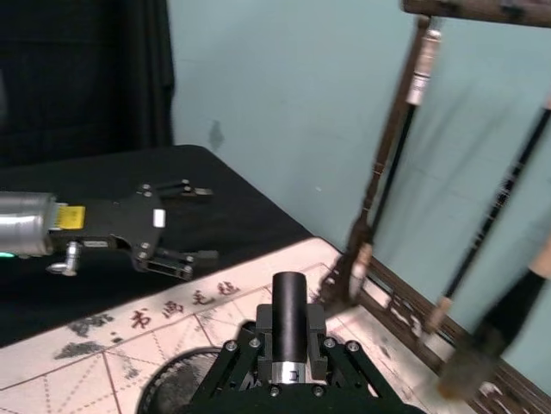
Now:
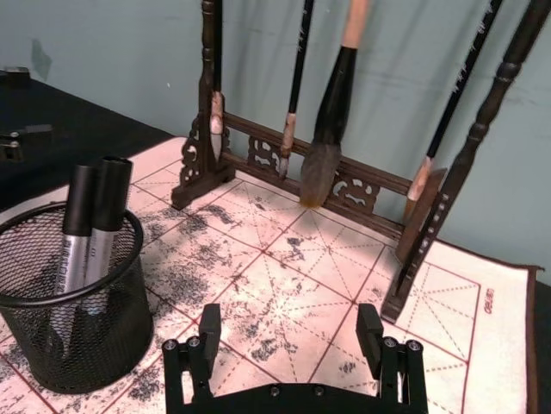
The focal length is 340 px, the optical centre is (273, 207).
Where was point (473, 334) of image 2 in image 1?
out of view
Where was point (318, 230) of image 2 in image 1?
[448, 407]
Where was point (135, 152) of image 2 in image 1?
[276, 248]
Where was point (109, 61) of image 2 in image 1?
[271, 154]
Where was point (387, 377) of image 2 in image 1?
on the gripper
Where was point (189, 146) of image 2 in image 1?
[328, 277]
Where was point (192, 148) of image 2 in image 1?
[330, 280]
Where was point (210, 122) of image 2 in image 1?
[354, 265]
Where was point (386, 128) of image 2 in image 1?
out of view
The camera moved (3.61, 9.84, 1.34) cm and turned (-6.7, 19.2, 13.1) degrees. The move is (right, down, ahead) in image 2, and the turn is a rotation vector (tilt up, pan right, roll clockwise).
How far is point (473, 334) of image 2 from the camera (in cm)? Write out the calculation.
In image 1: out of view, so can't triangulate
Depth by eye ~ 29.1 cm
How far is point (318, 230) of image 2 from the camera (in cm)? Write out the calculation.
In image 1: (448, 407)
Lens distortion: small
Without the rotation = (448, 407) rotated by (6.7, -19.2, -13.1) degrees = (346, 313)
Parallax in y = 313 - 230 = 83 px
Pixels from centre = 313 - 207 = 106 px
Depth = (focal length * move down - pixels from centre * move ahead) / parallax = (340 * 9.84 - 106 * 1.34) / 83 = (3345.6 - 142.04) / 83 = 3203.56 / 83 = 38.6 cm
